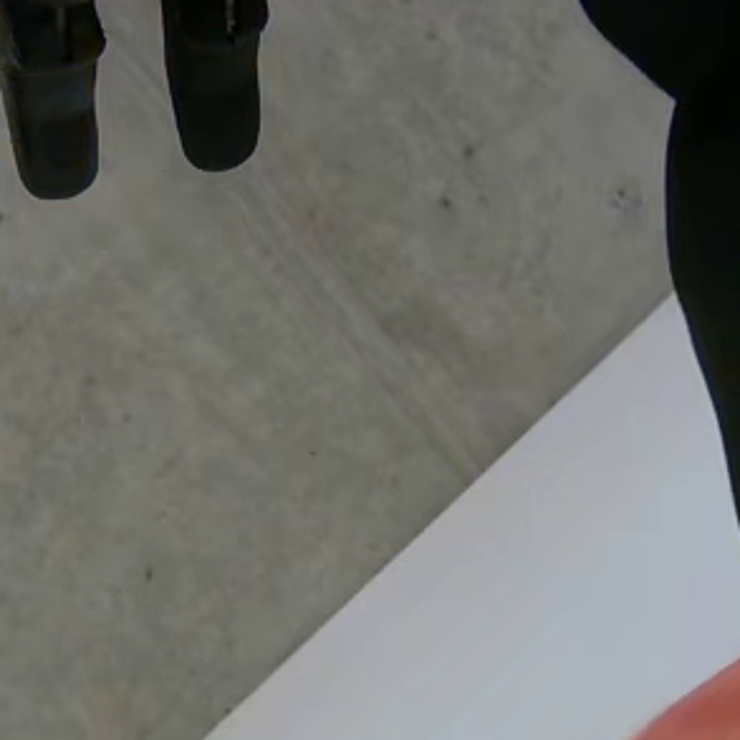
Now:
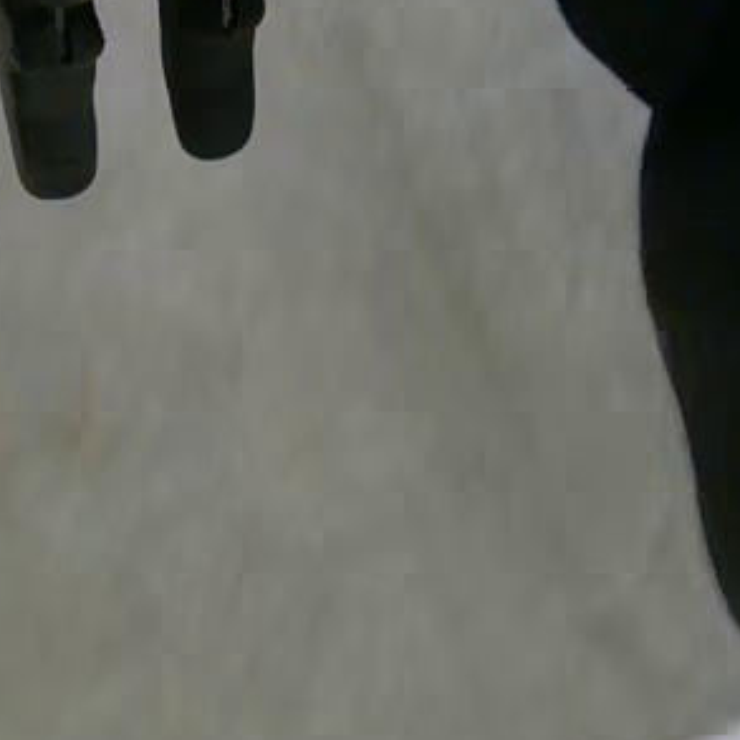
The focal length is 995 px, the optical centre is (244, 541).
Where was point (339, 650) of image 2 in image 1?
[129, 381]
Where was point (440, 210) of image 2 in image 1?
out of view
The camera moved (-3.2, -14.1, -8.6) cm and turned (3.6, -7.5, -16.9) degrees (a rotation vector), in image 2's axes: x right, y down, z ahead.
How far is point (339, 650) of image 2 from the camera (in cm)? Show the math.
Same point in image 1: (129, 381)
Lens distortion: small
Corrected for the turn = (129, 381) rotated by (-3.6, 7.5, 16.9) degrees = (300, 437)
Parallax in y = 437 - 650 = -213 px
Pixels from centre = 437 - 541 = -104 px
Depth = (focal length * move down - pixels from centre * move ahead) / parallax = (995 * (-14.1) - (-104) * (-8.6)) / (-213) = (-14029.5 - 894.4) / (-213) = -14923.9 / (-213) = 70.1 cm
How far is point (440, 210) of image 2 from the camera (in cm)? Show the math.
Same point in image 1: out of view, so can't triangulate
Depth by eye: about 69.7 cm
